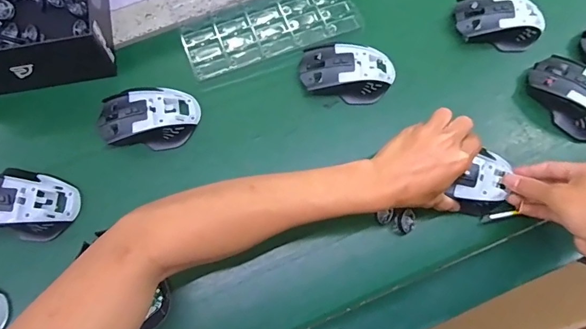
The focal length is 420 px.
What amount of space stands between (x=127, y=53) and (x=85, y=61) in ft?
0.198

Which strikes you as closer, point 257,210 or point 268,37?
point 257,210

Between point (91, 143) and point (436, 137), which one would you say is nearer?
point (436, 137)

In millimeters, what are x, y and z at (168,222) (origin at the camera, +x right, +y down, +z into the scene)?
(-104, 48, 345)

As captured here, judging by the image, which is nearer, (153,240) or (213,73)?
(153,240)

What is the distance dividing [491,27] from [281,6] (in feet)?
0.860

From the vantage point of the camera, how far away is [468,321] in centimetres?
59.6

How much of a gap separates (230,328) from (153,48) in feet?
1.146

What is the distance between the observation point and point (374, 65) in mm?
523

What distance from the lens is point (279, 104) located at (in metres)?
0.528

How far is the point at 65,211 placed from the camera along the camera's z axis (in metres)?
0.445

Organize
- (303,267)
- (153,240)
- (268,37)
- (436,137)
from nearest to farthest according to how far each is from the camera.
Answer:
(153,240) < (436,137) < (303,267) < (268,37)

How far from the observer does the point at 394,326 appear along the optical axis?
1.510ft

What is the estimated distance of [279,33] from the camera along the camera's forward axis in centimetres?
53.5

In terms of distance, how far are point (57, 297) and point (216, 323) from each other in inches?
7.68

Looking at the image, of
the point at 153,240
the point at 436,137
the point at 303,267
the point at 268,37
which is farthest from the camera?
the point at 268,37

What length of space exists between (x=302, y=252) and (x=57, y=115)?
1.098 ft

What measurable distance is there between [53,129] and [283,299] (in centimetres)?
33.7

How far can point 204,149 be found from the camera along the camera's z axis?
50.9cm

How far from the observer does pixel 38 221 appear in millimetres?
427

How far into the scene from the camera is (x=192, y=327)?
444mm

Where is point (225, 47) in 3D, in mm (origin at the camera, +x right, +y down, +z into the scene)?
(-85, -146, 524)

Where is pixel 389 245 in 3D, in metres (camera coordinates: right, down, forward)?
(0.107, 0.092, 0.491)
